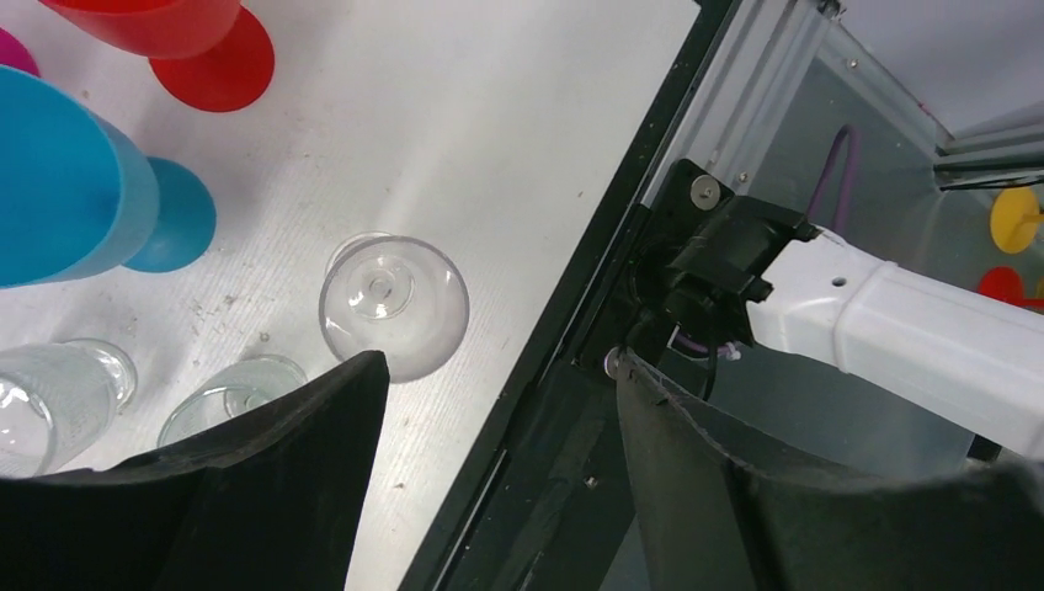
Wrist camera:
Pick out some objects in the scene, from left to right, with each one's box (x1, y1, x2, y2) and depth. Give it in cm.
- clear drinking glass: [0, 340, 137, 478], 25.2 cm
- blue plastic goblet: [0, 66, 215, 288], 24.3 cm
- red plastic goblet: [41, 0, 275, 112], 33.9 cm
- clear drinking glass: [158, 356, 307, 447], 27.4 cm
- yellow plastic object: [990, 187, 1044, 254], 58.1 cm

